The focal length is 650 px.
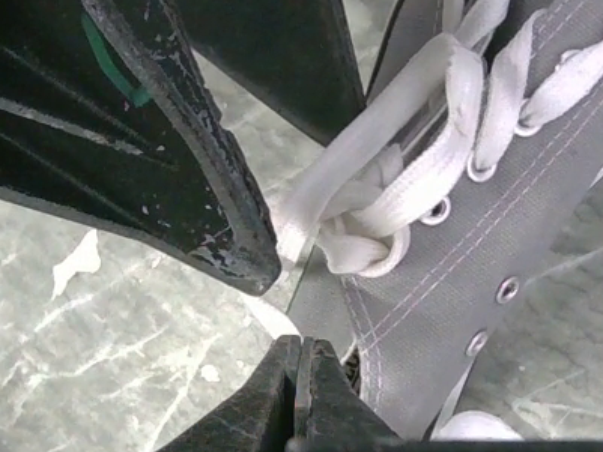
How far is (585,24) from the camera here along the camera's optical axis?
0.159 metres

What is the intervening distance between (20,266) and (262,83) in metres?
0.188

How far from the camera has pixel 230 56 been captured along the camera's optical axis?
180mm

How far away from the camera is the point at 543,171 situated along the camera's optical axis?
16.5 centimetres

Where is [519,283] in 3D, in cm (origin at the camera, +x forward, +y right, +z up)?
(17.2, 5.9, -1.5)

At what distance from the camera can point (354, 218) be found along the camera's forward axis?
6.26 inches

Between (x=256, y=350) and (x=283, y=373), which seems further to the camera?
(x=256, y=350)

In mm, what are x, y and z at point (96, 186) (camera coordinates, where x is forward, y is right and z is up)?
(139, -43, 8)

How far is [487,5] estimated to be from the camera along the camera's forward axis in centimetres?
16.7

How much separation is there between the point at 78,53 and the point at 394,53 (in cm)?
10.9

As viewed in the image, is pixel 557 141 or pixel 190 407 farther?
pixel 190 407

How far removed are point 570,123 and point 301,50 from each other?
71 mm

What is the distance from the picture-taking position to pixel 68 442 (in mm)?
299

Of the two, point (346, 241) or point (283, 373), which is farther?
point (346, 241)

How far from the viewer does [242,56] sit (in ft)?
0.584

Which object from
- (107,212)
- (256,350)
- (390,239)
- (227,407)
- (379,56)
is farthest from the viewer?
(256,350)

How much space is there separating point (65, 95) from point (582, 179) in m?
0.125

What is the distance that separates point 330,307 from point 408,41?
0.283ft

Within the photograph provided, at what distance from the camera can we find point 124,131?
125 mm

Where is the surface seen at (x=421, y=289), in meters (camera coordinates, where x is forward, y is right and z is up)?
(0.166, 0.031, -0.016)

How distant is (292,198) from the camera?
0.163 metres

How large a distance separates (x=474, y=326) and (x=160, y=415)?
160mm

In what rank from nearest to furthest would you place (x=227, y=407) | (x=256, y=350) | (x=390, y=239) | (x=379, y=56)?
(x=227, y=407) → (x=390, y=239) → (x=379, y=56) → (x=256, y=350)
